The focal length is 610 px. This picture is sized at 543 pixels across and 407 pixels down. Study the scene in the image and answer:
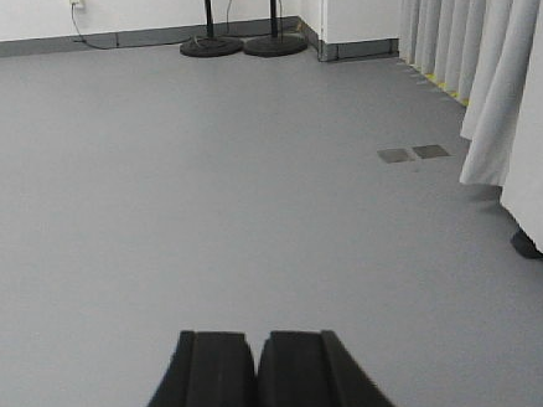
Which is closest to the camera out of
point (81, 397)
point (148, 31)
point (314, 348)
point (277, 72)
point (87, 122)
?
point (314, 348)

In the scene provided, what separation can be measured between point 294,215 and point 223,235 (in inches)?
9.50

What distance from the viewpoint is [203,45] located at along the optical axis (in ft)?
12.33

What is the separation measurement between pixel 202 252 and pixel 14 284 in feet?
1.73

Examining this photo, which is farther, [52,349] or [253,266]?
[253,266]

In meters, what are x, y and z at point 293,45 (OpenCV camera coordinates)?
(0.128, -0.939, 3.668)

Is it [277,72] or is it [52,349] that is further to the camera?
[277,72]

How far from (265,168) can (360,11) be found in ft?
4.78

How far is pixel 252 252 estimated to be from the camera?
1776mm

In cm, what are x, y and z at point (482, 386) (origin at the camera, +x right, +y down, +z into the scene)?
(43.8, 38.1, 129.0)

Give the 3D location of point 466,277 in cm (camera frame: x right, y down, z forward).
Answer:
(51.0, 19.4, 162.3)

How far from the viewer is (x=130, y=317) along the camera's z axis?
5.055 ft

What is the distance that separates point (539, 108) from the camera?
1494 millimetres

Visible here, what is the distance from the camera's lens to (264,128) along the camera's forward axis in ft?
8.57

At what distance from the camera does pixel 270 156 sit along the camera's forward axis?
7.728ft

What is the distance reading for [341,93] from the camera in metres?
2.95

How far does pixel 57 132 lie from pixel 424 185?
5.237 feet

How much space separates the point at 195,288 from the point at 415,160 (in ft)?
3.40

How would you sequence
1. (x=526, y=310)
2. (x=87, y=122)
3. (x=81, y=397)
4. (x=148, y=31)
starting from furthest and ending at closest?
(x=148, y=31)
(x=87, y=122)
(x=526, y=310)
(x=81, y=397)

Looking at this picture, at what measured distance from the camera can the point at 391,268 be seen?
1.67 metres

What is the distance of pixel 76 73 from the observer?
3.46 m

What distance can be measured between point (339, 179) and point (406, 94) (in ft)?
3.03
